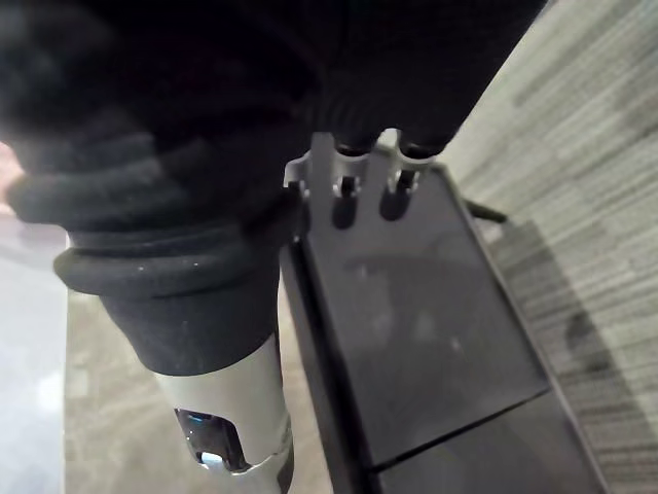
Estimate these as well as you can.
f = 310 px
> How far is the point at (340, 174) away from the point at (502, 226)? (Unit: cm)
68.2
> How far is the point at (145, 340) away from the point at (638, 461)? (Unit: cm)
80.3
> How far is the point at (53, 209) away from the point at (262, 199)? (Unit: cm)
3.2
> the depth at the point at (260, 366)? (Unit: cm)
7.7
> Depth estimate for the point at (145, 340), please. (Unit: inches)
2.5
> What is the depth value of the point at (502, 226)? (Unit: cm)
71.5
